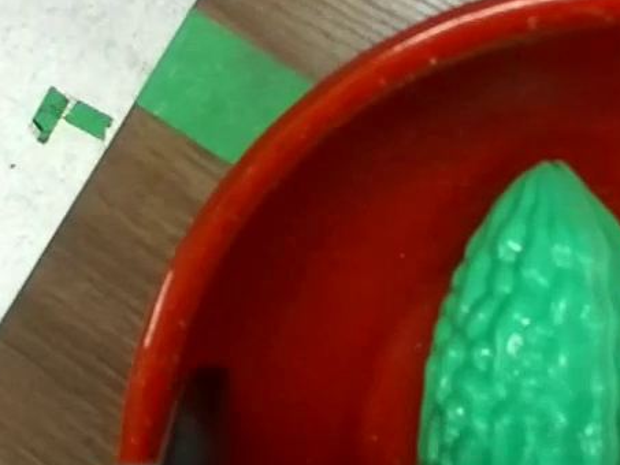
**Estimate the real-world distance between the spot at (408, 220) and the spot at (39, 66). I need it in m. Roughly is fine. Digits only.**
0.86

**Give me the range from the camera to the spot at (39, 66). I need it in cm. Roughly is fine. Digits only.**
99

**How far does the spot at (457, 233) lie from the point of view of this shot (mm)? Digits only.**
196

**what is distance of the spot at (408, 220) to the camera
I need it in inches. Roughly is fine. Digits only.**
7

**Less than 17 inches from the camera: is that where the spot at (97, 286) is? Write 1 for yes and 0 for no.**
1

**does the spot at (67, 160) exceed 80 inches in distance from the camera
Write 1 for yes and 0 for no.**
0

